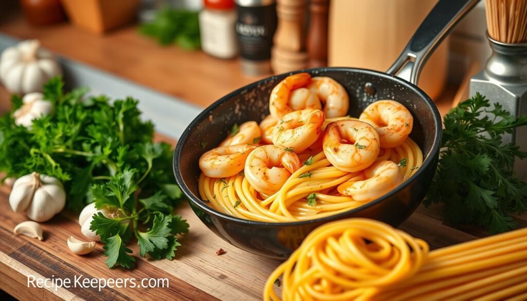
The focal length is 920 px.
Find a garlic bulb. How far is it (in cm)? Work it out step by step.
Location: (37, 196)
Edge pixels: (9, 194), (65, 199)
Size in pixels = √((65 − 9)² + (199 − 194)²) = 56 px
Actual size ≈ 5.4 cm
Depth = focal length × actual size / size in pixels = 920 × 5.4 / 56 = 88.7 cm
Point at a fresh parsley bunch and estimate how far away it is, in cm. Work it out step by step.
Location: (174, 28)
Edge pixels: (141, 24), (199, 32)
Size in pixels = √((199 − 141)² + (32 − 24)²) = 59 px
Actual size ≈ 8.3 cm
Depth = focal length × actual size / size in pixels = 920 × 8.3 / 59 = 129.4 cm
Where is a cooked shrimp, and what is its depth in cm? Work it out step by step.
Location: (373, 181)
Edge pixels: (343, 194), (398, 171)
Size in pixels = √((398 − 343)² + (194 − 171)²) = 60 px
Actual size ≈ 4.9 cm
Depth = focal length × actual size / size in pixels = 920 × 4.9 / 60 = 75.1 cm
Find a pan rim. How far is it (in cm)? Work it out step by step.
Location: (313, 220)
Edge pixels: (174, 174), (442, 122)
Size in pixels = √((442 − 174)² + (174 − 122)²) = 273 px
Actual size ≈ 22.7 cm
Depth = focal length × actual size / size in pixels = 920 × 22.7 / 273 = 76.5 cm
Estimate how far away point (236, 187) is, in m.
0.799
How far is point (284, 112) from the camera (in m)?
0.849
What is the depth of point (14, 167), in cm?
92.8
